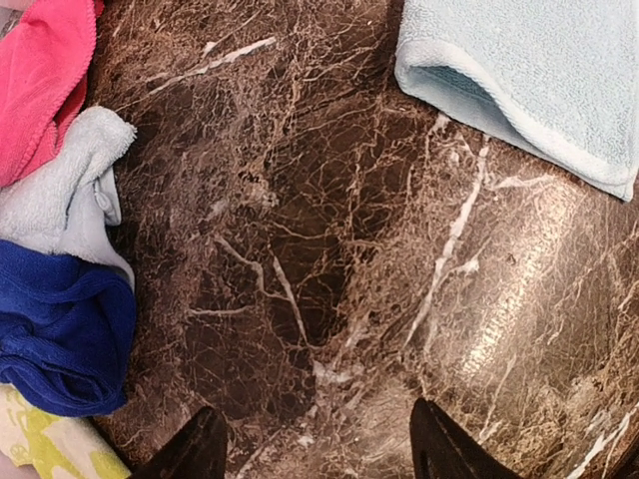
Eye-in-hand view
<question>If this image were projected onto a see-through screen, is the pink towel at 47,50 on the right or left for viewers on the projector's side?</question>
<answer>Left</answer>
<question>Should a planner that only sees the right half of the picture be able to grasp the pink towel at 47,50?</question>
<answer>No</answer>
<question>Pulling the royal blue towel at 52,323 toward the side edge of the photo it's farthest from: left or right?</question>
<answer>Right</answer>
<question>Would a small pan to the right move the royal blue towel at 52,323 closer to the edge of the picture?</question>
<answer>Yes</answer>
